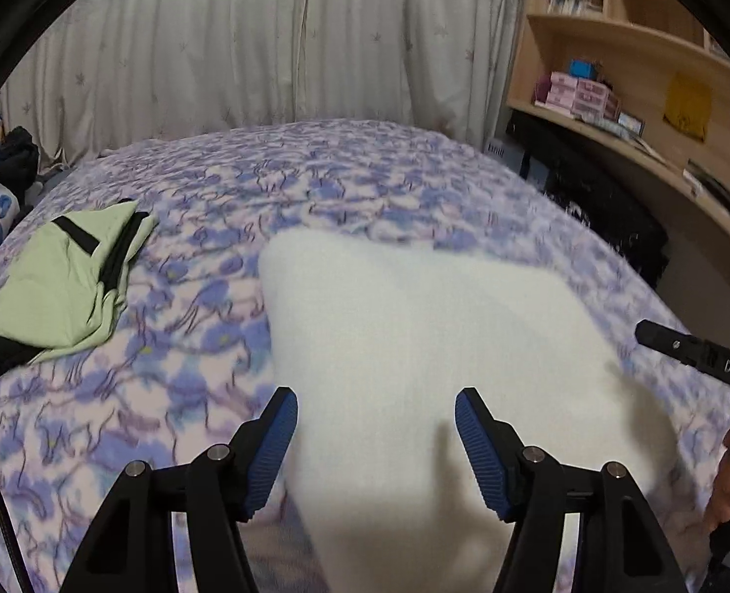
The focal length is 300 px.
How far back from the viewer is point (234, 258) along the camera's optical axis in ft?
1.135

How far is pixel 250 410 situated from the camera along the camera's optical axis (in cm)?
20.8

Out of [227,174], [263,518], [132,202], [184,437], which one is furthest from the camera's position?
[227,174]

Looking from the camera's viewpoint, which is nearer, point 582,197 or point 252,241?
point 252,241

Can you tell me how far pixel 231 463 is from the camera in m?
0.065

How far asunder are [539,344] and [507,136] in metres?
1.249

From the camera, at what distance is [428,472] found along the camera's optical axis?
0.121 meters

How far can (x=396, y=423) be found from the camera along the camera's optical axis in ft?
0.457

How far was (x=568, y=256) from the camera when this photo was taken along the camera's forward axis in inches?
17.68

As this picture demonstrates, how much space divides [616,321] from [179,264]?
1.980 ft

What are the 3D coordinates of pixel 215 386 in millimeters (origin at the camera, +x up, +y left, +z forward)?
(-72, 122, 219)

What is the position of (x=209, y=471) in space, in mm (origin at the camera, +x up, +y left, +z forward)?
(-43, 39, 59)

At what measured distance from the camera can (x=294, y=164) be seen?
23.04 inches

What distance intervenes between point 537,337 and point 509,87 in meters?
1.314

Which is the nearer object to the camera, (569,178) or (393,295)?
(393,295)

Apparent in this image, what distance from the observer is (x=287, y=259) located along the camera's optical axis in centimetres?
23.0

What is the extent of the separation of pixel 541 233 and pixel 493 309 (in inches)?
15.17
